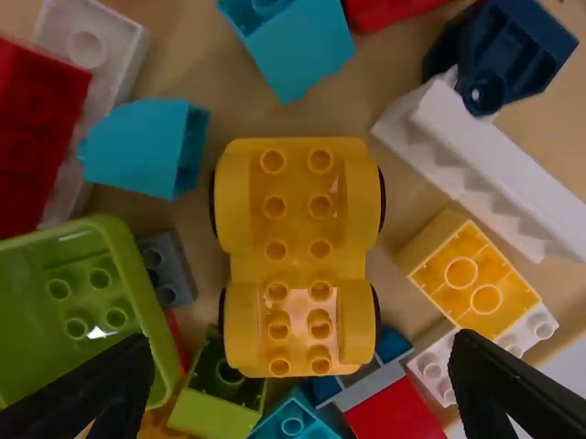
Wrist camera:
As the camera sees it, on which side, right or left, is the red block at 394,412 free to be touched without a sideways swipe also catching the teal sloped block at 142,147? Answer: right
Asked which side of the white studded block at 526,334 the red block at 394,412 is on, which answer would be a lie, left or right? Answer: right
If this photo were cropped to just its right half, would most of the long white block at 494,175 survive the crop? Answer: yes
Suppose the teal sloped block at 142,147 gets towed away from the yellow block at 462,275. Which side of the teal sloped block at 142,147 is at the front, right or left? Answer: left
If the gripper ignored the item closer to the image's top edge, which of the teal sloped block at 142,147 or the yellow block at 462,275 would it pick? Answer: the yellow block
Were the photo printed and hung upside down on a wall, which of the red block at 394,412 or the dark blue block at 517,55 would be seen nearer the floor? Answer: the dark blue block
